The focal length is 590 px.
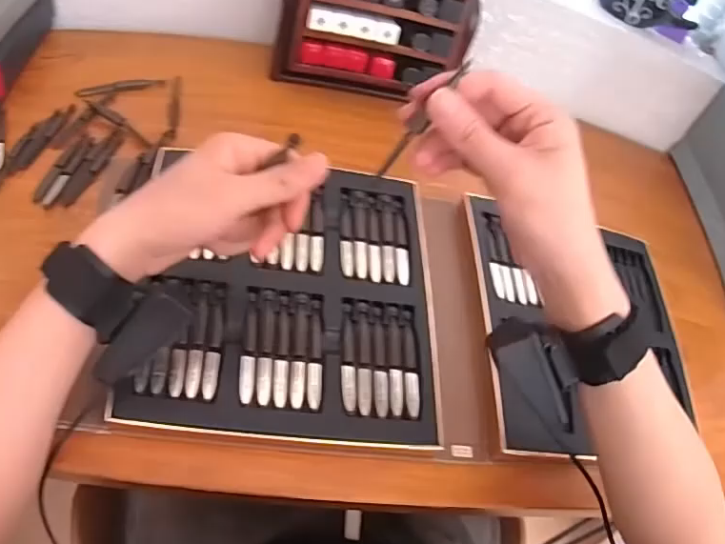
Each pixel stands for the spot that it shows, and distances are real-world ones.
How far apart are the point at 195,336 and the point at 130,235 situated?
0.346ft

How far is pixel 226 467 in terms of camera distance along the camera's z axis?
1.145ft

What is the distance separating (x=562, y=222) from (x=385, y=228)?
20.6cm

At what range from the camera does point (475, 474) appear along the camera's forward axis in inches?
15.84

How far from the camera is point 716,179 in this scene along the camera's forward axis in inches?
26.59

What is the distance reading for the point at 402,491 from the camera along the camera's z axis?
0.385 meters

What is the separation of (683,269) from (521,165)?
1.405 ft

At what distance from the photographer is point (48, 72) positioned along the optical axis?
0.527 metres

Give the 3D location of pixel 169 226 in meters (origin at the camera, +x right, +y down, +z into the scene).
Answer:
(-0.105, -0.027, 0.310)

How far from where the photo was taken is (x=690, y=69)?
658 millimetres

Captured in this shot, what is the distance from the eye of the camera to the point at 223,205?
318 millimetres

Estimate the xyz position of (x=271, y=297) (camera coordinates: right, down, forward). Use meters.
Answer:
(-0.066, 0.018, 0.424)

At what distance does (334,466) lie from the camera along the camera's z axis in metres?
0.370

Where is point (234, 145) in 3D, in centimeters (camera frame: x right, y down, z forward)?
(-7.3, -7.6, 33.4)

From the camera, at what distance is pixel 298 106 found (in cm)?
58.7
